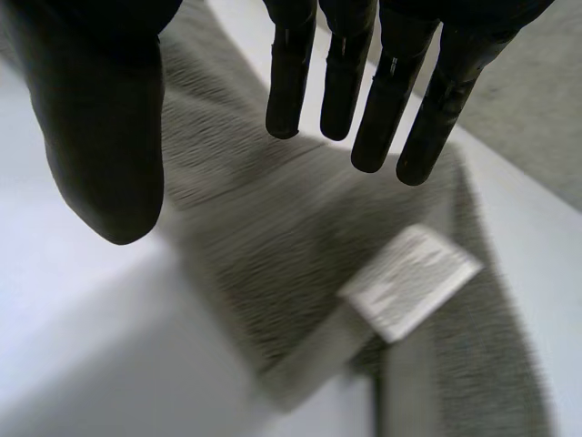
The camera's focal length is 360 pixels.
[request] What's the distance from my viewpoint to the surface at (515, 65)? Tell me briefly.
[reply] 57.9 cm from the camera.
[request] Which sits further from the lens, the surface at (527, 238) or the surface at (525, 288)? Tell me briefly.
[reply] I'd go with the surface at (527, 238).
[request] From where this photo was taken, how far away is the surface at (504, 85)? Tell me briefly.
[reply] Looks like 59.6 cm.
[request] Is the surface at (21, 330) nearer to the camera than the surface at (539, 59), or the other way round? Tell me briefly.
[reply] The surface at (21, 330), by the look of it.
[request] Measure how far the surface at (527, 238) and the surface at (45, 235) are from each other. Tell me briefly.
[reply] I'd say 45.9 cm.
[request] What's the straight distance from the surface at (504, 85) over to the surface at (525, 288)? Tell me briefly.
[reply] Just about 42.4 cm.
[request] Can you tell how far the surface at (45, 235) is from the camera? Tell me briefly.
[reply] Looks like 21.7 cm.
